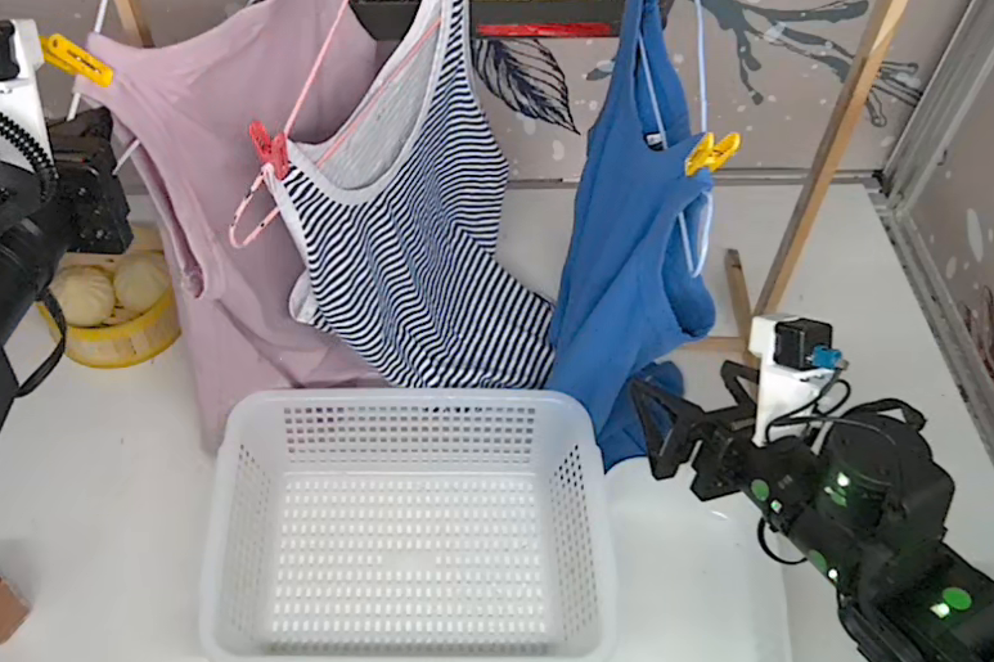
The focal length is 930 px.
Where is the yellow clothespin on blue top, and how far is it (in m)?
(711, 154), 0.636 m
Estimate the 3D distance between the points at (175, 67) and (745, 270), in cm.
75.6
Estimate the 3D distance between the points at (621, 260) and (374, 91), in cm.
25.4
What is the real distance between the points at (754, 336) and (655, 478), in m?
0.130
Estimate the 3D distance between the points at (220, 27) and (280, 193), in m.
0.127
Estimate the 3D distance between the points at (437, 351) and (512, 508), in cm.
17.5
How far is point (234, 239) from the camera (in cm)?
67.9
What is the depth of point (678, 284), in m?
0.780
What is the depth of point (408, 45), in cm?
82.7
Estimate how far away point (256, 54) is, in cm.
77.3
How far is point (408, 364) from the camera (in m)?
0.920
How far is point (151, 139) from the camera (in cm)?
64.3
